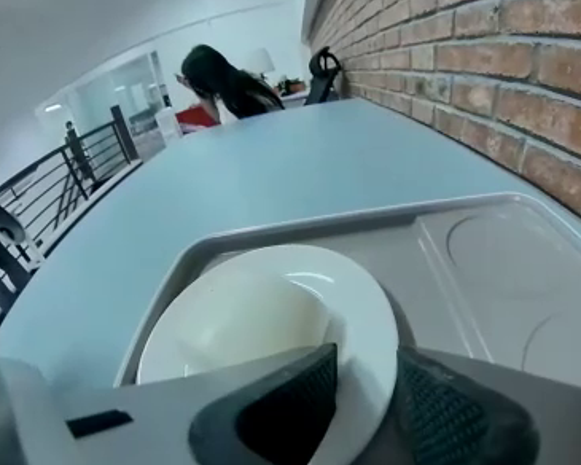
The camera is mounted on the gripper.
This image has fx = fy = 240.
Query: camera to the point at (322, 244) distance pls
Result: It's roughly 0.197 metres from the lens.
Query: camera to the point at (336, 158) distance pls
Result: It's roughly 0.387 metres from the lens.
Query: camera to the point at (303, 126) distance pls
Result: It's roughly 0.632 metres from the lens.
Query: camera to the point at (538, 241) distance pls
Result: It's roughly 0.115 metres from the lens.
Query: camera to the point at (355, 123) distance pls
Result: It's roughly 0.564 metres from the lens.
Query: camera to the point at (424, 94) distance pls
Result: It's roughly 0.424 metres from the lens.
